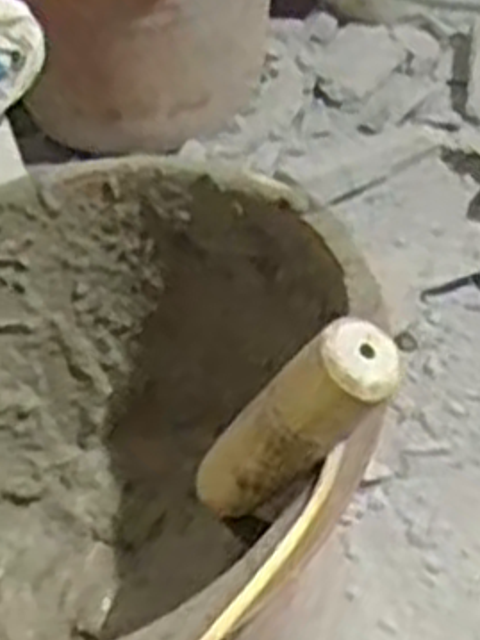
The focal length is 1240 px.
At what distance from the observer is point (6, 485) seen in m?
0.693

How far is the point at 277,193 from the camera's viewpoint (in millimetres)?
583

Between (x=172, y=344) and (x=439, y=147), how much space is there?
0.323 meters

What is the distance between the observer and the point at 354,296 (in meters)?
0.534

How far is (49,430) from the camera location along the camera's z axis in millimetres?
698

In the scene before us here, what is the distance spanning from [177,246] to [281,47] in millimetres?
426

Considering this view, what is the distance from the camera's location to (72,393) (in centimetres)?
69.2

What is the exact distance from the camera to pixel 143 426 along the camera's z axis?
704 mm

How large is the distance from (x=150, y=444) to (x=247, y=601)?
279 millimetres

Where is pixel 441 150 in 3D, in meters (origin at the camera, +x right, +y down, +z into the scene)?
(0.148, -0.125, 0.901)

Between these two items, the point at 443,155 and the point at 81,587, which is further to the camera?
the point at 443,155

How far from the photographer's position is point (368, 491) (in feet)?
2.280

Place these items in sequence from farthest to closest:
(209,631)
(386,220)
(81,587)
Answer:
(386,220)
(81,587)
(209,631)

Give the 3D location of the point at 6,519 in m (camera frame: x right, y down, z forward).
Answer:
(-0.125, 0.107, 0.697)

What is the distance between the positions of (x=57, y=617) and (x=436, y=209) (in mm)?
378

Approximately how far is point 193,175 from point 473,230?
272mm

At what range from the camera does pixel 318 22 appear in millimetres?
1039

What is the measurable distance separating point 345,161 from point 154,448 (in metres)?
0.305

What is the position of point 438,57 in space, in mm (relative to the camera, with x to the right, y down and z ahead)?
(159, -211, 980)

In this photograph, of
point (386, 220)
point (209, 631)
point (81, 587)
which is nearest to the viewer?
point (209, 631)

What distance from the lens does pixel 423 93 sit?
959 millimetres

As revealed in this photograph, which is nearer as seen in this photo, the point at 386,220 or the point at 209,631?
the point at 209,631
